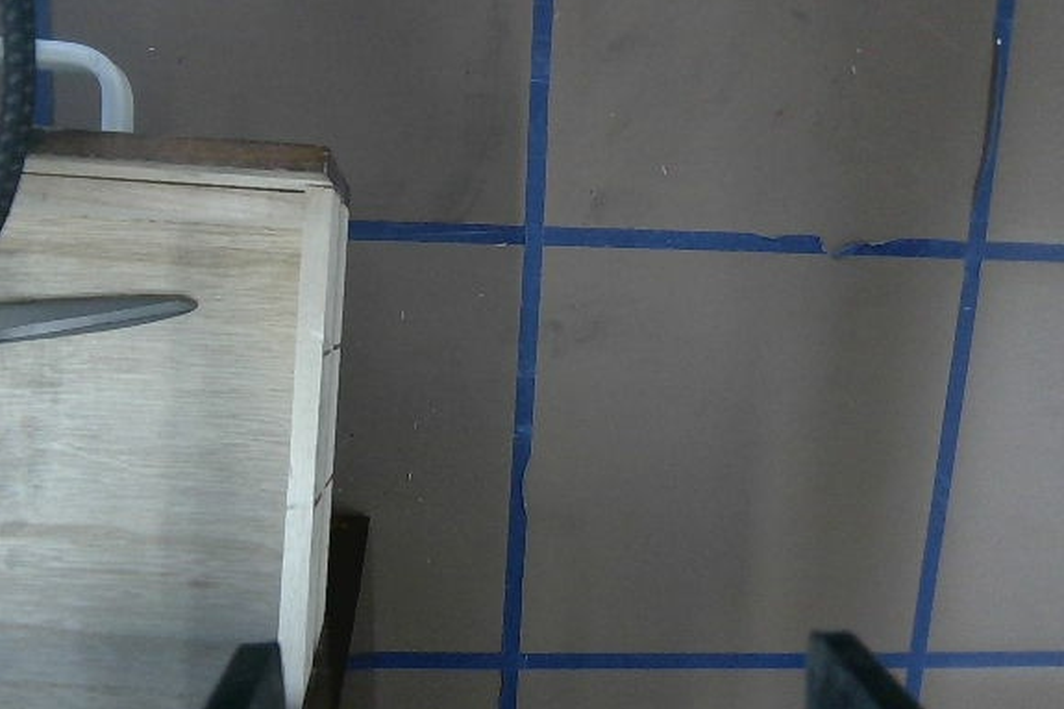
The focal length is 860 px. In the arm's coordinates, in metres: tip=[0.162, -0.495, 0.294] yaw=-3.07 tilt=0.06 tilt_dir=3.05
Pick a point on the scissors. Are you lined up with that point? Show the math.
Scissors: at (50, 317)
Where the gripper would land: (468, 388)
Offset right in the picture ≈ -0.163 m
Offset up in the picture ≈ 0.053 m
Picture right, in the arm's axes = (cos(yaw), sin(yaw)) = (cos(-3.07), sin(-3.07)) = (-0.997, -0.072)
Picture up, in the arm's axes = (-sin(yaw), cos(yaw)) = (0.072, -0.997)
Move = offset right × picture right + offset up × picture up = -0.163 × (-0.997, -0.072) + 0.053 × (0.072, -0.997) = (0.166, -0.041) m
New position = tip + move = (0.162, -0.495) + (0.166, -0.041) = (0.328, -0.536) m
Distance to move = √(0.166² + (-0.041)²) = 0.171 m
Lined up (within 0.02 m)? 0.171 ≥ 0.02, so no
